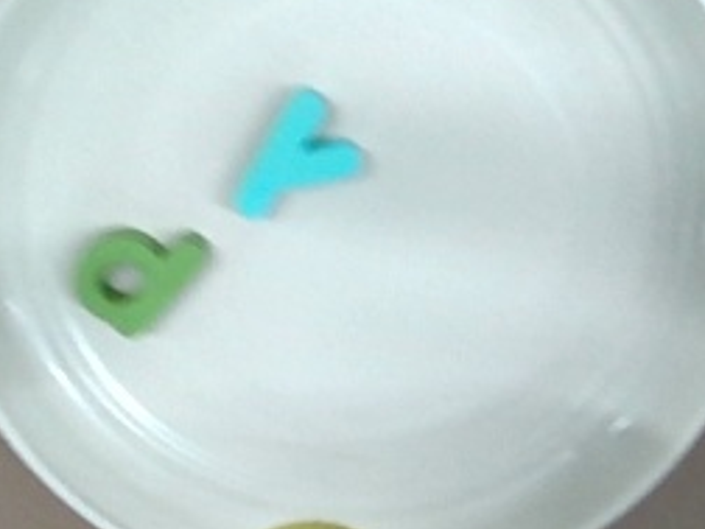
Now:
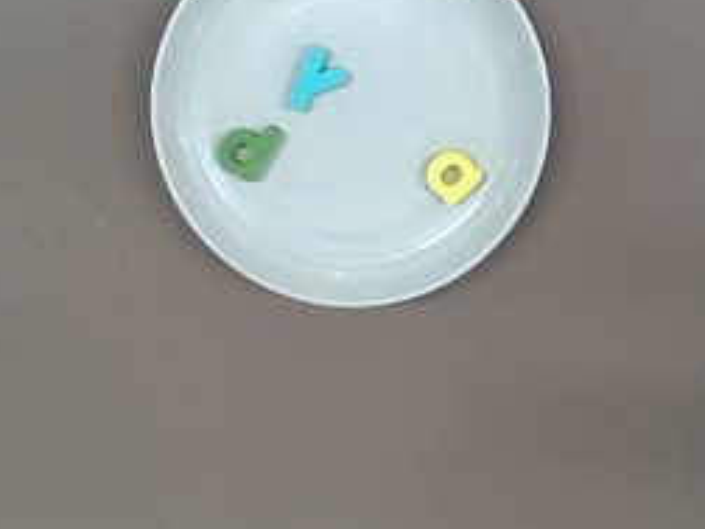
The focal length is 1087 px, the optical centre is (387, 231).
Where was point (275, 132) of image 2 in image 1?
[197, 249]
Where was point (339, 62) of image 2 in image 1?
[350, 133]
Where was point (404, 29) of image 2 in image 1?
[493, 78]
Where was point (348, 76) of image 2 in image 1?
[364, 163]
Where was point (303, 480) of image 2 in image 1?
out of view
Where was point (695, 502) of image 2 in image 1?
out of view
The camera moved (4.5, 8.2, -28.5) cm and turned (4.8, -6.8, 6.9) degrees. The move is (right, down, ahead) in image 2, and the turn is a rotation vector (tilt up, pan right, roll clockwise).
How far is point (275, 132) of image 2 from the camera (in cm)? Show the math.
In image 1: (197, 249)
Lens distortion: small
Without the rotation = (197, 249) rotated by (-4.8, 6.8, -6.9) degrees = (336, 354)
Parallax in y = 354 − 132 = 222 px
Pixels from centre = 354 − 231 = 123 px
Depth = (focal length × move down − pixels from centre × move ahead) / parallax = (1087 × 8.2 − 123 × (-28.5)) / 222 = (8913.4 − (-3505.5)) / 222 = 12418.9 / 222 = 55.9 cm
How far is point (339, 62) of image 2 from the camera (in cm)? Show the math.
In image 1: (350, 133)
Lens distortion: small
Without the rotation = (350, 133) rotated by (-4.8, 6.8, -6.9) degrees = (473, 221)
Parallax in y = 221 − 62 = 159 px
Pixels from centre = 221 − 231 = -10 px
Depth = (focal length × move down − pixels from centre × move ahead) / parallax = (1087 × 8.2 − (-10) × (-28.5)) / 159 = (8913.4 − 285) / 159 = 8628.4 / 159 = 54.3 cm
